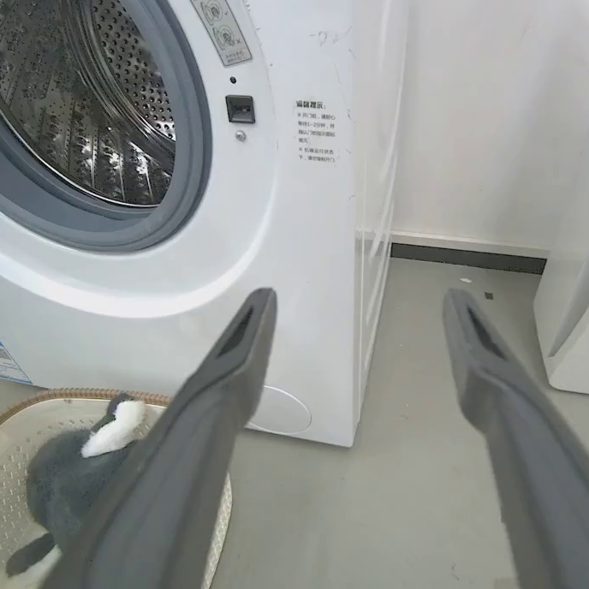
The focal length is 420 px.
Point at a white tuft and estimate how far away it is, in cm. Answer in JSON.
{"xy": [108, 440], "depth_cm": 48.4}
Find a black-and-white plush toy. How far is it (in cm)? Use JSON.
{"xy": [77, 461], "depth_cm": 48.2}
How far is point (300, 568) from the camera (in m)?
0.496
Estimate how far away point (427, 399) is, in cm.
69.1
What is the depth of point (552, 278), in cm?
71.8
